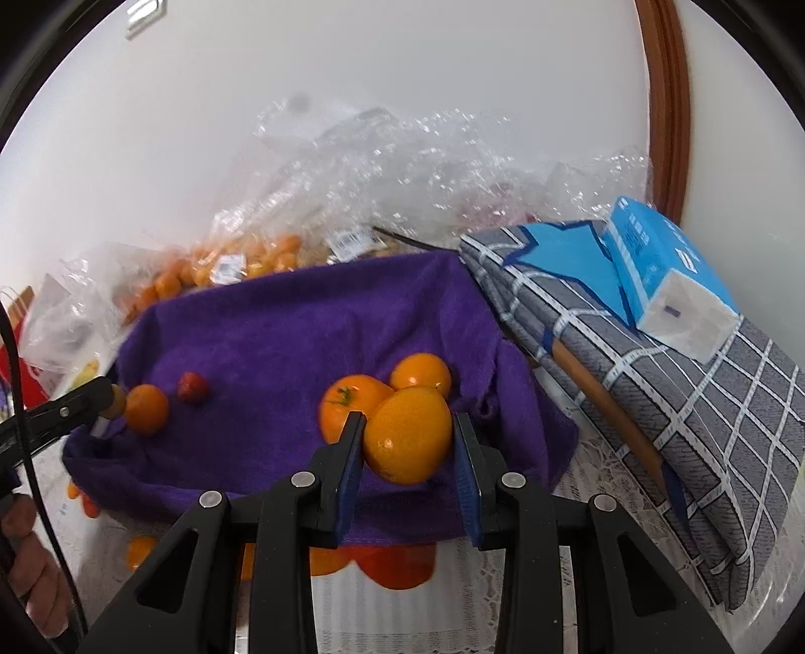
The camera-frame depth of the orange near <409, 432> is 0.100 metres.
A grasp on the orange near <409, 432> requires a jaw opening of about 0.030 metres.
